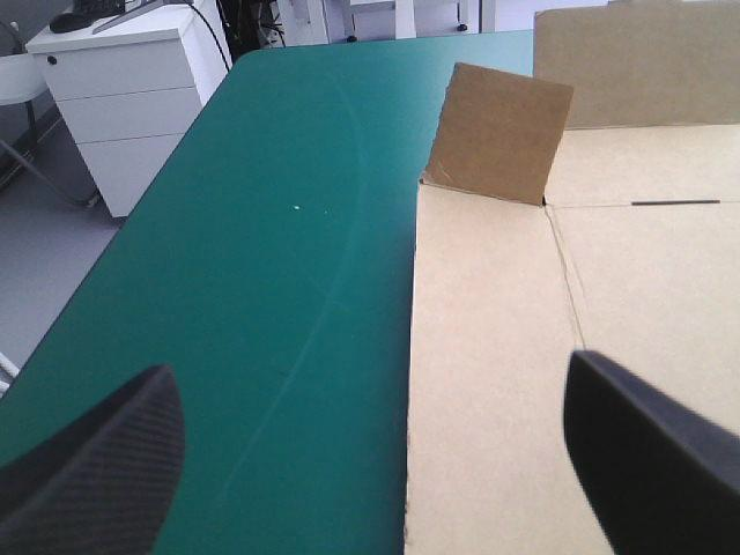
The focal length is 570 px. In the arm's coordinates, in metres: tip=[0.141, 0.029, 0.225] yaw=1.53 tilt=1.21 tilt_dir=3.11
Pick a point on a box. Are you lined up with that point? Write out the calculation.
Box: pixel (520, 382)
Where the gripper would land, going straight down: below the picture
Gap right in the picture ≈ 0.081 m
Gap up in the picture ≈ 0.122 m
Picture right, in the arm's axes = (cos(yaw), sin(yaw)) = (cos(1.53), sin(1.53)) = (0.041, 0.999)
Picture up, in the arm's axes = (-sin(yaw), cos(yaw)) = (-0.999, 0.041)
Move = gap right · picture right + gap up · picture up = 0.081 · (0.041, 0.999) + 0.122 · (-0.999, 0.041) = (-0.119, 0.086) m
Target = tip + move = (0.141, 0.029) + (-0.119, 0.086) = (0.022, 0.115) m
Length of the move = √((-0.119)² + 0.086²) = 0.147 m
Lined up (within 0.02 m)? 0.147 ≥ 0.02, so no
